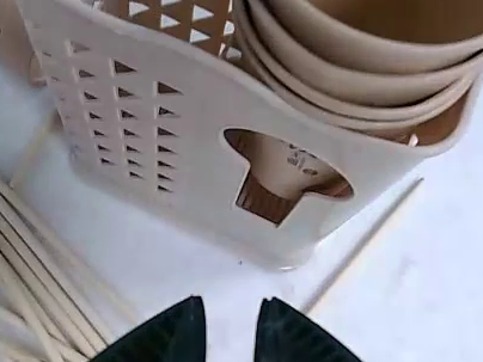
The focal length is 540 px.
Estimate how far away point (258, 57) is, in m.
0.146
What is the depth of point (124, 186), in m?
0.286
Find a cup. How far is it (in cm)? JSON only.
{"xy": [370, 16], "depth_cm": 17.4}
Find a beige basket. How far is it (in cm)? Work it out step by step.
Position in the image: (150, 98)
Edge pixels: (20, 7), (395, 181)
Size in the image = sqrt((395 - 20)^2 + (181 - 7)^2) = 413 px
Real size ≈ 12.7 cm
Distance = focal length * real size / size in the image = 540 * 12.7 / 413 = 16.6 cm
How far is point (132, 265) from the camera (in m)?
0.290
